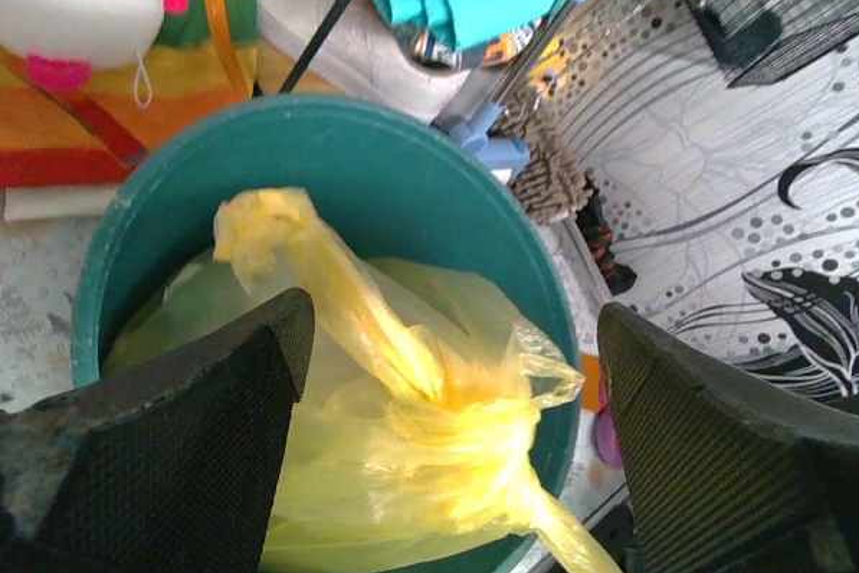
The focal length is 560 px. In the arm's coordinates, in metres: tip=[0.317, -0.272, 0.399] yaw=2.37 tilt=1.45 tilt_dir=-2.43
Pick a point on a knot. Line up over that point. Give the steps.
Knot: at (439, 399)
Going straight down, the gripper lands at: (379, 346)
Error right in the image ≈ 0.022 m
Error up in the image ≈ -0.014 m
Image right, in the arm's axes = (cos(yaw), sin(yaw)) = (cos(2.37), sin(2.37)) = (-0.717, 0.697)
Image up, in the arm's axes = (-sin(yaw), cos(yaw)) = (-0.697, -0.717)
Move = error right × image right + error up × image up = 0.022 × (-0.717, 0.697) + (-0.014) × (-0.697, -0.717) = (-0.006, 0.025) m
New position = tip + move = (0.317, -0.272) + (-0.006, 0.025) = (0.311, -0.247) m
Length of the move = √((-0.006)² + 0.025²) = 0.026 m
Lined up before moving (within 0.02 m)? 0.026 ≥ 0.02, so no
